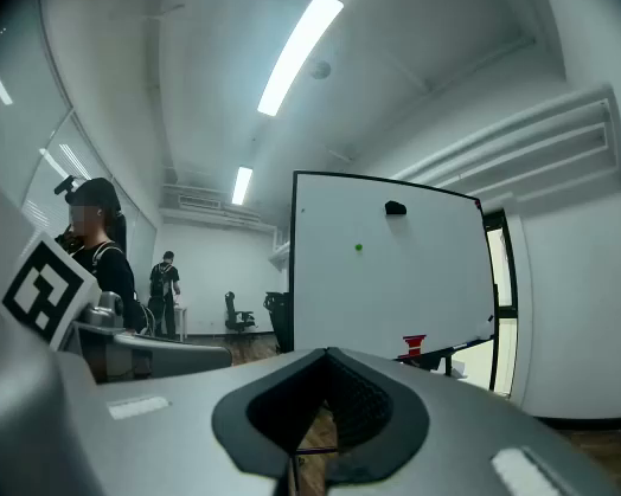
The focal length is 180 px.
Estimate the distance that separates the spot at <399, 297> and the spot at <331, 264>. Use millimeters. about 353 mm
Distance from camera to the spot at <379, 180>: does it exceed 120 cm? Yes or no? no
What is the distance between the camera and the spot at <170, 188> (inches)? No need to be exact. about 136 in
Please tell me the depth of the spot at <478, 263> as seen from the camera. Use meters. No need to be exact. about 0.80 m
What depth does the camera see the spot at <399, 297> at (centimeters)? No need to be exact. about 73 cm
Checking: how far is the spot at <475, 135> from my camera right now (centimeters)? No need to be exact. about 77 cm
